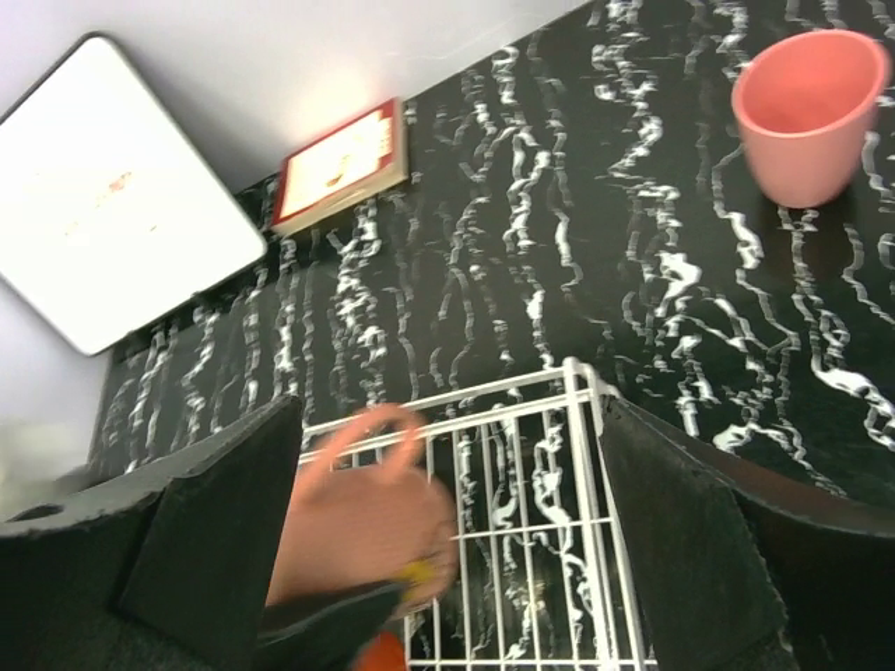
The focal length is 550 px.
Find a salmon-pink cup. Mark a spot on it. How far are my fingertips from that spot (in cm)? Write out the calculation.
Where the fingertips would meet: pixel (446, 413), depth ≈ 14.9 cm
Salmon-pink cup: pixel (806, 94), depth ≈ 36.7 cm
Forward = object depth - fingertip depth = 36.7 - 14.9 = 21.8 cm
Right of the fingertips ≈ 24.1 cm
Down from the fingertips ≈ -18.7 cm
Straight-line distance = √(forward² + right² + down²) = √(21.8² + 24.1² + (-18.7)²) = 37.5 cm
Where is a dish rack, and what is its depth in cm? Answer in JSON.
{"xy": [539, 600], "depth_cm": 41.3}
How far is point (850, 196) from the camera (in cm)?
39.5
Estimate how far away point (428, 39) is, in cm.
63.5
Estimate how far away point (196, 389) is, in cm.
72.1
